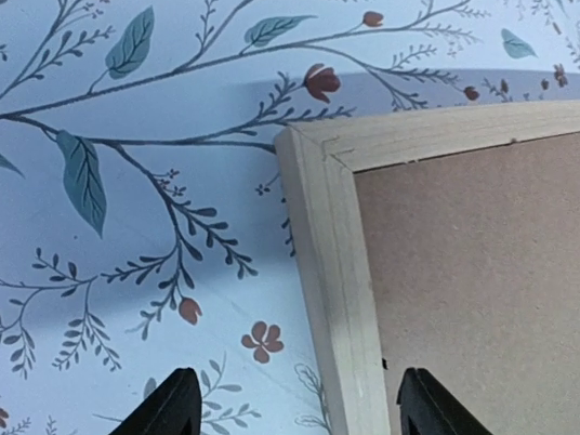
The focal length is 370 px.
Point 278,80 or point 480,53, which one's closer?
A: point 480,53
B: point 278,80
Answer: B
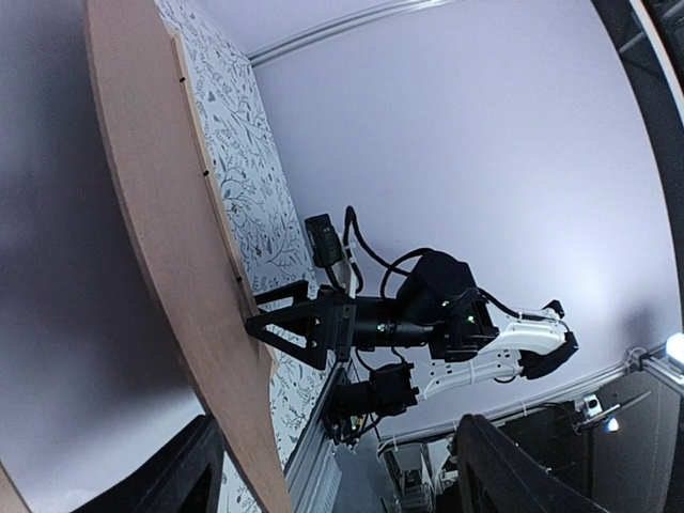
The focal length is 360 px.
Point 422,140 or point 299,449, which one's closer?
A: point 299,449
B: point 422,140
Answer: A
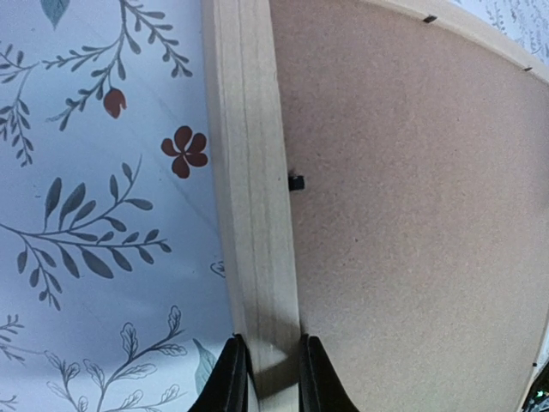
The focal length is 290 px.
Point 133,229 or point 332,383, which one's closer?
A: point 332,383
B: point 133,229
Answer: A
